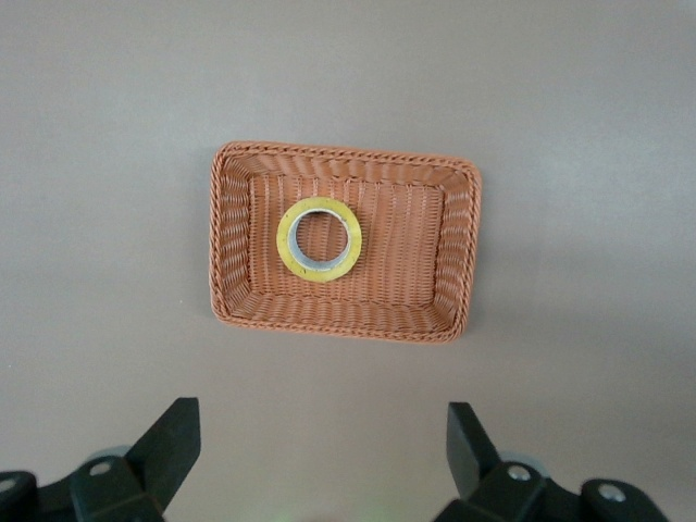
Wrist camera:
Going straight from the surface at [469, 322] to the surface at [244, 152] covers 39.5 cm.
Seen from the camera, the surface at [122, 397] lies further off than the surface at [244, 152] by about 12.4 cm.
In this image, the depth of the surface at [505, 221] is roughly 59.7 cm.
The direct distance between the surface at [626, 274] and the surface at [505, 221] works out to 19.6 cm.
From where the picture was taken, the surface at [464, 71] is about 56.5 cm away.
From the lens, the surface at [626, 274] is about 60.5 cm away.
